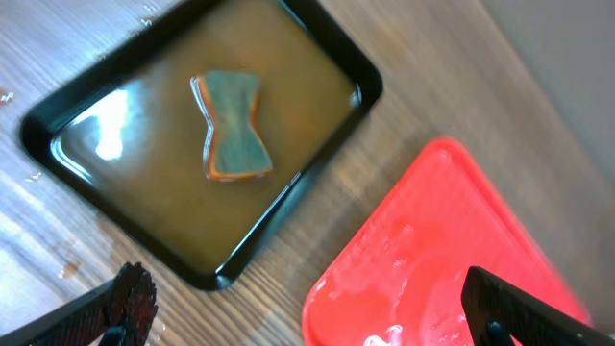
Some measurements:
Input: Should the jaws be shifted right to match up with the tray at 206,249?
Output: no
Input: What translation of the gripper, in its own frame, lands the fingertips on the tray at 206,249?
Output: left by 8.9 centimetres, then down by 10.8 centimetres, then forward by 14.6 centimetres
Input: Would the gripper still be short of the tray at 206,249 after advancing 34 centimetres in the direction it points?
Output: no
